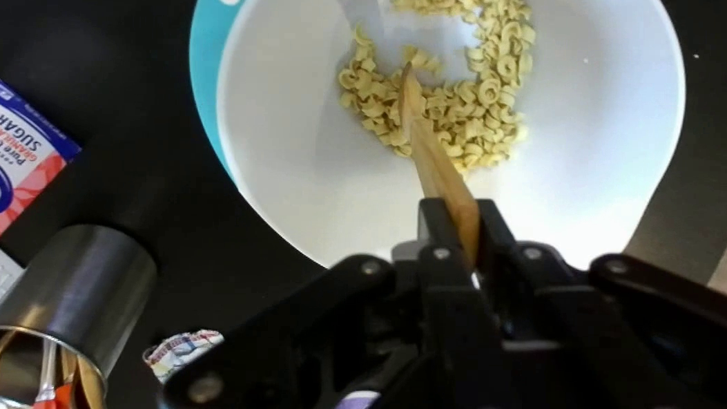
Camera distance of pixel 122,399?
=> 810 mm
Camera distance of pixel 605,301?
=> 102 mm
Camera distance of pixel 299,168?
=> 404 mm
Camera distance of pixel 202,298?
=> 659 mm
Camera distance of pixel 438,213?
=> 157 mm
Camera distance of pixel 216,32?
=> 284 mm
